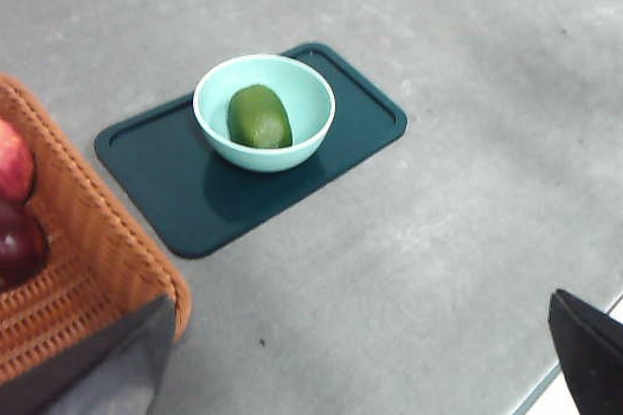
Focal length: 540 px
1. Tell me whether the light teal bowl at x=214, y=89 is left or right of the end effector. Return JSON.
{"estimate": "left"}
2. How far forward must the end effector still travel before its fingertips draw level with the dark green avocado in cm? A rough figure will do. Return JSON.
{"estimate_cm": 35}
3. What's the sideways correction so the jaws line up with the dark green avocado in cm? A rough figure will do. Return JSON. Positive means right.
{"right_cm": -9}
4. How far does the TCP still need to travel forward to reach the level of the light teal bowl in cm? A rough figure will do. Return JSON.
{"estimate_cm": 38}
